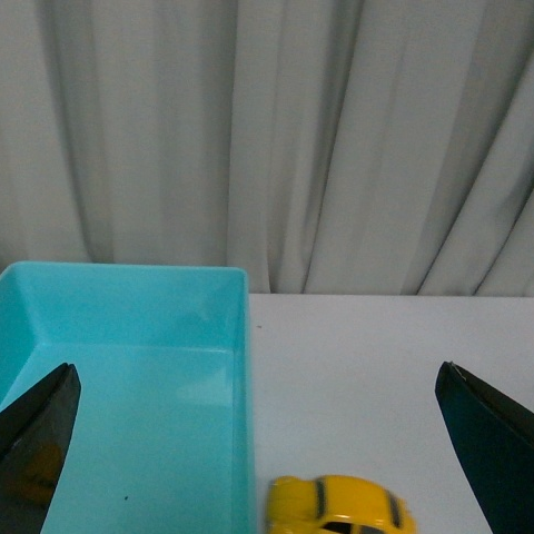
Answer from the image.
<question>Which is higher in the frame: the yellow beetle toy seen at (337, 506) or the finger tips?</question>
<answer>the finger tips</answer>
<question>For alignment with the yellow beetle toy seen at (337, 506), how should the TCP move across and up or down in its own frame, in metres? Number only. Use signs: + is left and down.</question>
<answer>-0.076, 0.215</answer>
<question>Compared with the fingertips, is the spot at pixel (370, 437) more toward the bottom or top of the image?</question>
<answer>bottom</answer>
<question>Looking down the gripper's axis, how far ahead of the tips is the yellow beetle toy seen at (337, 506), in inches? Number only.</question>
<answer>4.0</answer>
